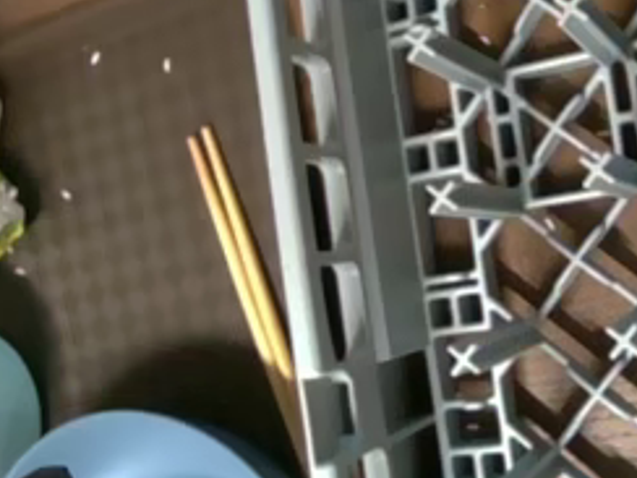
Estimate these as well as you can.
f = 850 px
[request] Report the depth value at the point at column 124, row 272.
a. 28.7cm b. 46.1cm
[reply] b
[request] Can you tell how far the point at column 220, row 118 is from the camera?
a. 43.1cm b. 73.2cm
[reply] a
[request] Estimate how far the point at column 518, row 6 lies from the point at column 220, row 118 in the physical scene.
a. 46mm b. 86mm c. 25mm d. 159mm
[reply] d
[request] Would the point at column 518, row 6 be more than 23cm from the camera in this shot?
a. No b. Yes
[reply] b
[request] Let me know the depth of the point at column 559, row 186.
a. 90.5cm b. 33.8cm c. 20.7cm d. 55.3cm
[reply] b
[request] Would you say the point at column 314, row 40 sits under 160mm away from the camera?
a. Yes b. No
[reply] b
